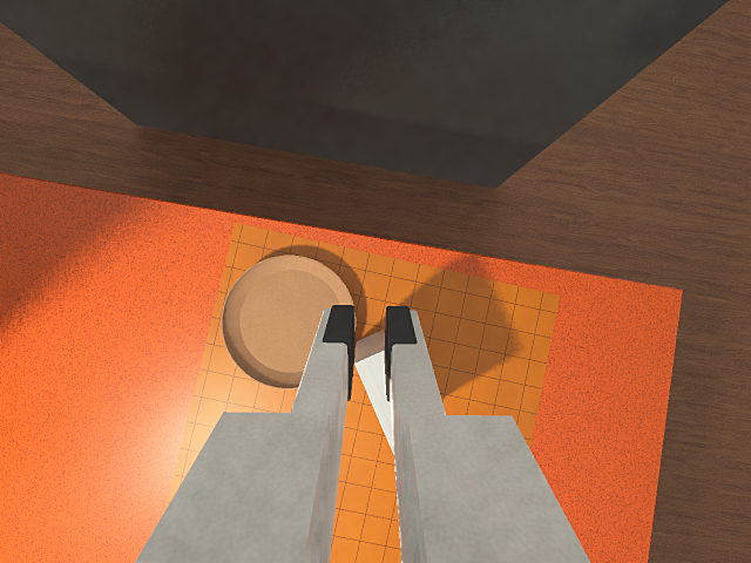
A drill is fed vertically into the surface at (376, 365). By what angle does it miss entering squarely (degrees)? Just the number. 0
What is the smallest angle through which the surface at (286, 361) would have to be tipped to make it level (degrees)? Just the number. 0
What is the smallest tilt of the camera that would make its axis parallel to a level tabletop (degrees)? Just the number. 87
